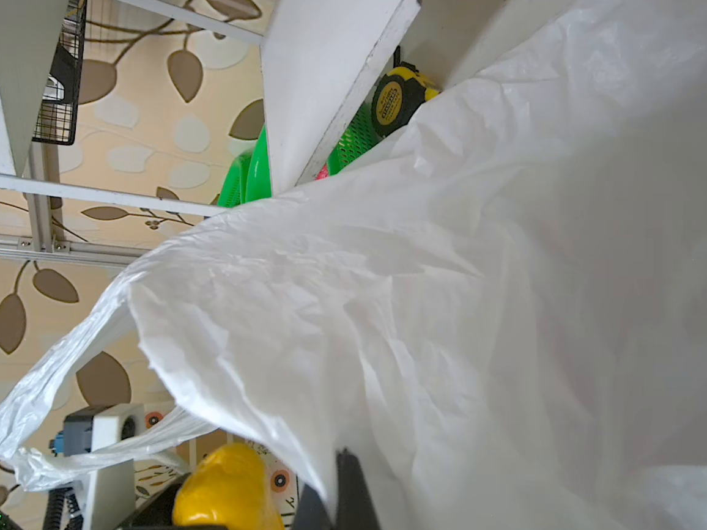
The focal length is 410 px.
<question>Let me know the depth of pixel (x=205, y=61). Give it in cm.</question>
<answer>About 58.6cm.</answer>
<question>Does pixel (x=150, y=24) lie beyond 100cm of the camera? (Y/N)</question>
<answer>N.</answer>
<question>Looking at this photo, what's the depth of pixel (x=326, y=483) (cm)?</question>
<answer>About 8.2cm.</answer>
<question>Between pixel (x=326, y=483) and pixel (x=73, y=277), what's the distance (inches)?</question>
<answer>About 38.5in.</answer>
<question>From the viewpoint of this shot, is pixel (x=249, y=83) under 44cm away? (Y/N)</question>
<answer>N.</answer>
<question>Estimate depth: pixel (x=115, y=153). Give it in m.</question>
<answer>About 0.687m.</answer>
